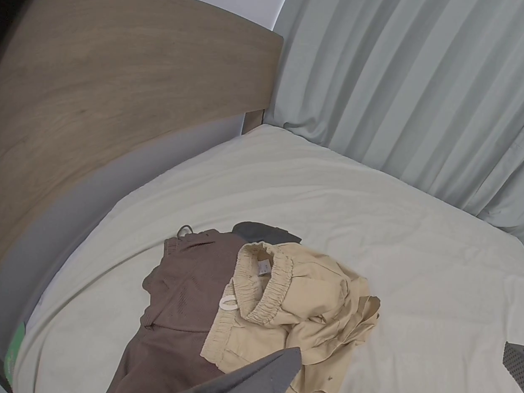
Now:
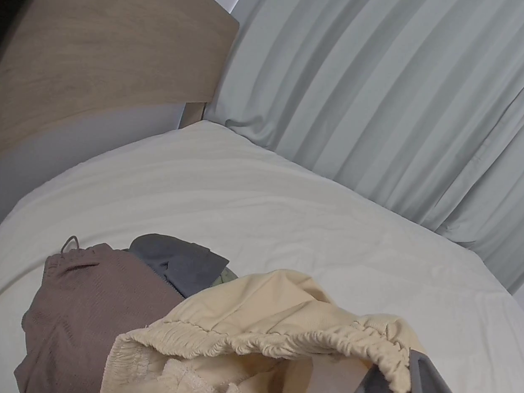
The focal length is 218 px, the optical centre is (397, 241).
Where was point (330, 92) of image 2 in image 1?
[373, 92]
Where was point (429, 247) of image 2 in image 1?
[468, 231]
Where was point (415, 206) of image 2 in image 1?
[458, 191]
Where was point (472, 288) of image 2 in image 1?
[504, 270]
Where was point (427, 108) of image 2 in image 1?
[464, 99]
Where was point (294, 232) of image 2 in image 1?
[347, 217]
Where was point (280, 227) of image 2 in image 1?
[336, 214]
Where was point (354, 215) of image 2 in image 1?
[398, 202]
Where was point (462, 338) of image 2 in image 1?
[482, 311]
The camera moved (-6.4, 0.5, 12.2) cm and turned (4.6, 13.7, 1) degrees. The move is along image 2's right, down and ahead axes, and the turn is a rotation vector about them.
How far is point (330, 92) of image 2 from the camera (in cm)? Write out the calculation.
Same point in image 1: (373, 92)
Lens distortion: too large to triangulate
Estimated depth ≈ 89.3 cm
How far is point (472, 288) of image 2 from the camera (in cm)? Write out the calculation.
Same point in image 1: (504, 270)
Lens distortion: too large to triangulate
Estimated depth ≈ 95.1 cm
